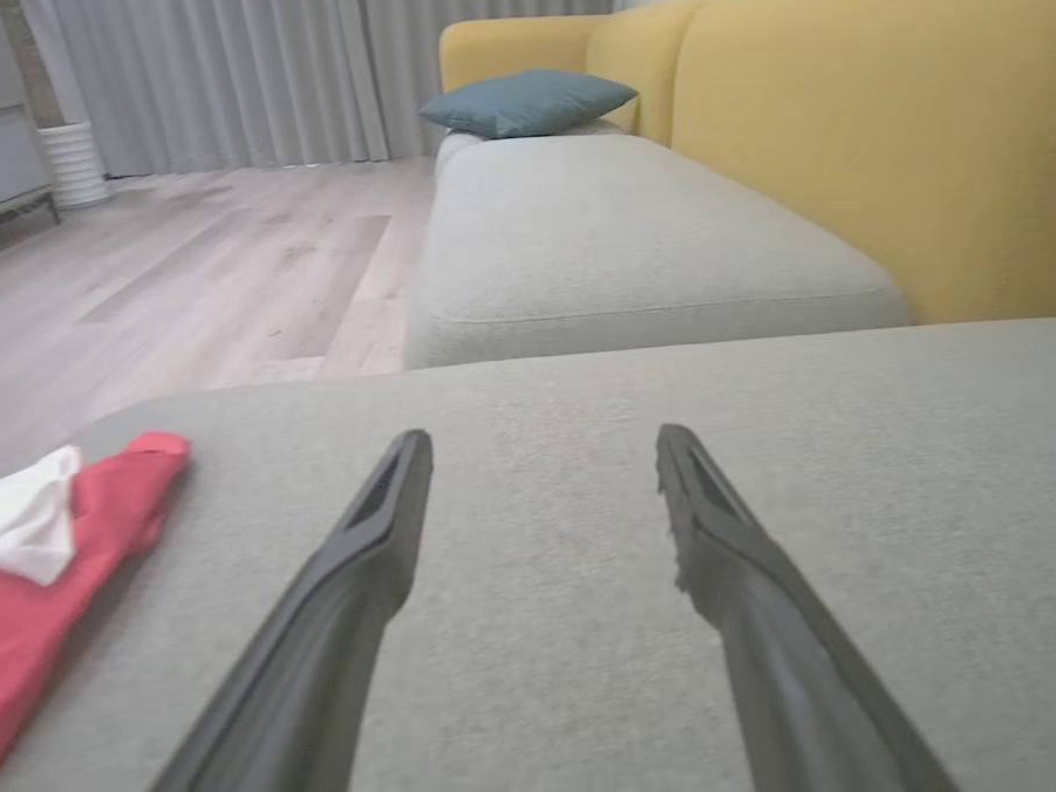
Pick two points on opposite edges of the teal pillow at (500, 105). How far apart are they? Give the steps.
Physical span ≈ 65.5 cm
Opposite edges: (420, 112), (636, 94)
Span in pixels = √((636 − 420)² + (112 − 94)²) = 217 px
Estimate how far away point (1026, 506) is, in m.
0.252
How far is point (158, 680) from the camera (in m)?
0.208
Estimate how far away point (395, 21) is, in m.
3.166
